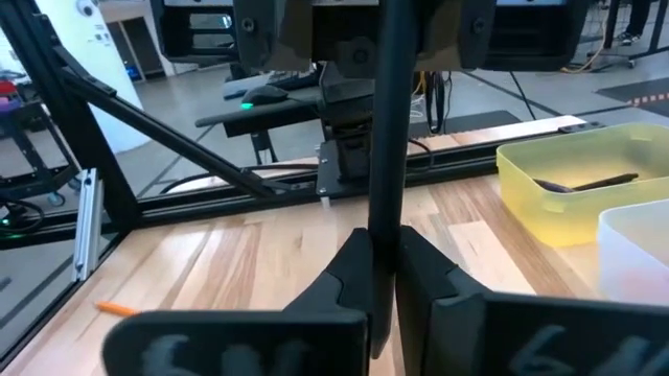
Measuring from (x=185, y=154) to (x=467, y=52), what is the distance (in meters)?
0.43

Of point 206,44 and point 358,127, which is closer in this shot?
point 206,44

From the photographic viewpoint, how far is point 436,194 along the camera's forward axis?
0.47 m

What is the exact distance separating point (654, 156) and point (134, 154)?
12.719ft

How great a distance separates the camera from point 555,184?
41.7 cm

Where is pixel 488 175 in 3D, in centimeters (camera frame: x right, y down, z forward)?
(21.6, -2.1, 48.7)

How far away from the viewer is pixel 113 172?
1.589 ft

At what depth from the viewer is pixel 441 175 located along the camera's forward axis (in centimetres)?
49.2

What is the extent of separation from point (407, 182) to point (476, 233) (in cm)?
13.9

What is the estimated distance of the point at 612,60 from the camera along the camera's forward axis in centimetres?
382.4

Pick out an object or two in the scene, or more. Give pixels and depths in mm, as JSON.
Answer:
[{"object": "black pen", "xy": [382, 124], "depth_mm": 90}]

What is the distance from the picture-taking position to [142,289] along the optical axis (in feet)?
1.29

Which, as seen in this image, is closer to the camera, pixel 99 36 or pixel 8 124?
pixel 8 124

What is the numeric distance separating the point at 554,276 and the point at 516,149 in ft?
0.55

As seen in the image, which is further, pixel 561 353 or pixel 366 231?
pixel 366 231

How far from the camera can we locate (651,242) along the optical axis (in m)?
0.28

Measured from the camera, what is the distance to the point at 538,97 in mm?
3276

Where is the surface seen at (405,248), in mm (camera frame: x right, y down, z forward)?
(17, 15, 90)
